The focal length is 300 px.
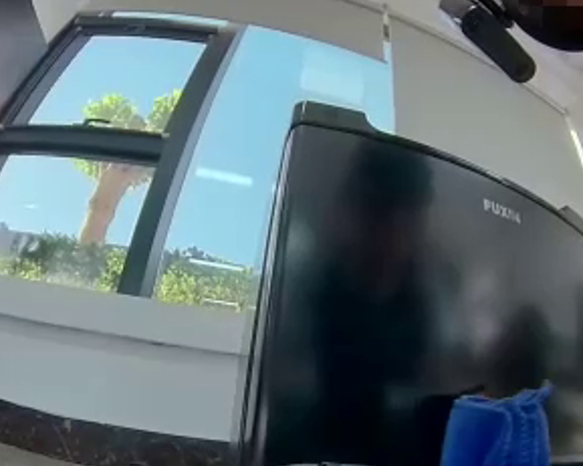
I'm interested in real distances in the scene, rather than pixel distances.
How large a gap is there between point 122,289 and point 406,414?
951 millimetres

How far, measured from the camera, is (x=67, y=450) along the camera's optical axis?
1.568 feet

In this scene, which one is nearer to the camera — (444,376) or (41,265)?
(444,376)

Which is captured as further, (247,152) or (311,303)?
(247,152)

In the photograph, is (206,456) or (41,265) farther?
(41,265)

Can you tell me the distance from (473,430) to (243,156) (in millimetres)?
1276

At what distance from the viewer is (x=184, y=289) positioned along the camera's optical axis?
3.319 ft

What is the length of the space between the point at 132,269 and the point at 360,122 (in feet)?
2.921

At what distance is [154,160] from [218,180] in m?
0.271

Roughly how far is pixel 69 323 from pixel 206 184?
0.736m

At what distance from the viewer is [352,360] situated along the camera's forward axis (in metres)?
0.183

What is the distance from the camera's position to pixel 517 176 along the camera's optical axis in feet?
5.115

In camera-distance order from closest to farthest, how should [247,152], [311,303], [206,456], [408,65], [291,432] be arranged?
[291,432] < [311,303] < [206,456] < [247,152] < [408,65]

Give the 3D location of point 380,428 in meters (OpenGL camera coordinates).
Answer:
(0.058, -0.126, -0.165)

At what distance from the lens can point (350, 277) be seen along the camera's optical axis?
209 millimetres

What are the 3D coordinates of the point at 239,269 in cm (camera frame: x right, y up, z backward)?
(-18.8, -12.5, -108.4)

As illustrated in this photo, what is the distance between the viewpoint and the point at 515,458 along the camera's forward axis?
0.416 feet

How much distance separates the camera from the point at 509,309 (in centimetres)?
22.3

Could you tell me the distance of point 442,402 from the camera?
178mm

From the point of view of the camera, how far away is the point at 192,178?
47.48 inches

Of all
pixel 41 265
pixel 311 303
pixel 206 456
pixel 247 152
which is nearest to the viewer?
pixel 311 303

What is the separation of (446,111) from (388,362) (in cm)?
180.2

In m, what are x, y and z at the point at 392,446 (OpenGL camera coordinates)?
(0.066, -0.139, -0.160)
